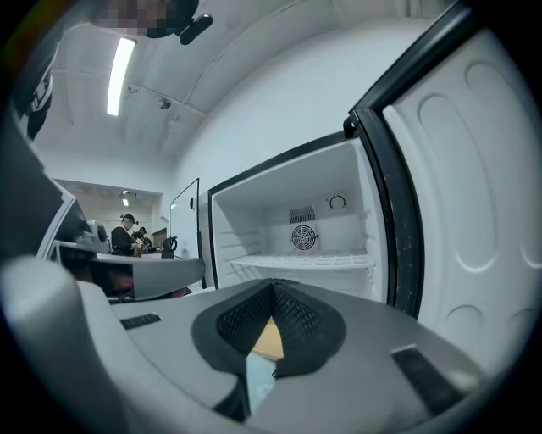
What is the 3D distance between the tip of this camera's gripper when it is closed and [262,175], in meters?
0.199

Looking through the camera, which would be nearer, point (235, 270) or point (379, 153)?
point (379, 153)

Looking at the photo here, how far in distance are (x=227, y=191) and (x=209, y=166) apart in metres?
1.249

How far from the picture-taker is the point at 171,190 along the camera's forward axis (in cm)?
229.6

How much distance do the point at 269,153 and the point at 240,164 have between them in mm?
296

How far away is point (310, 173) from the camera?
0.832ft

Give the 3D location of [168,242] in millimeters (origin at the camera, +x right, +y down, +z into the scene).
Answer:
(-1057, 271, 1083)

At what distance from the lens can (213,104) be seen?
1.428 m

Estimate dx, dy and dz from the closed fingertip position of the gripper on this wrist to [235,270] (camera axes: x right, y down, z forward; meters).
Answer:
(-0.104, 0.118, 0.263)

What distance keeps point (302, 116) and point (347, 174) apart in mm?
702

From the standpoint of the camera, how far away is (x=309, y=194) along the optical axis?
1.238 feet

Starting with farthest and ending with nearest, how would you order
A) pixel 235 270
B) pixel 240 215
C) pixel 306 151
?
pixel 240 215 → pixel 235 270 → pixel 306 151

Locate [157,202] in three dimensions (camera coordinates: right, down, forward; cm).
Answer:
(-295.2, -34.2, 263.9)

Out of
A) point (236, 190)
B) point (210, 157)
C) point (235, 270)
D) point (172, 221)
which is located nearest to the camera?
point (236, 190)

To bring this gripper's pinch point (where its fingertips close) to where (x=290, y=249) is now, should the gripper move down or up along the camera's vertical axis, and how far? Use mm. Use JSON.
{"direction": "down", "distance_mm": 65}

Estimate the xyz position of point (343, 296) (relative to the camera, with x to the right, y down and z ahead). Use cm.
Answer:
(4.6, 5.2, 6.8)

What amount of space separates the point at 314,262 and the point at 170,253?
1.358 m

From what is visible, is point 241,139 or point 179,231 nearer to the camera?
point 241,139

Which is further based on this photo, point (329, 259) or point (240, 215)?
point (240, 215)

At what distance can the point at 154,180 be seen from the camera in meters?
2.058

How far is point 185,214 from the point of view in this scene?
4.483 feet

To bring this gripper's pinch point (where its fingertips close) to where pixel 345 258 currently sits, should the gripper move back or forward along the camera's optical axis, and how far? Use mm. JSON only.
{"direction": "forward", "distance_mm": 124}

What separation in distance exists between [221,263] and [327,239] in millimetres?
319

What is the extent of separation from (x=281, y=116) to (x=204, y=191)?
109.1cm

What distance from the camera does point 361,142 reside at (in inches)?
6.10

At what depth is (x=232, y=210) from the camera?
39.8cm

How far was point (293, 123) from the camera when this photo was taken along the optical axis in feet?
2.388
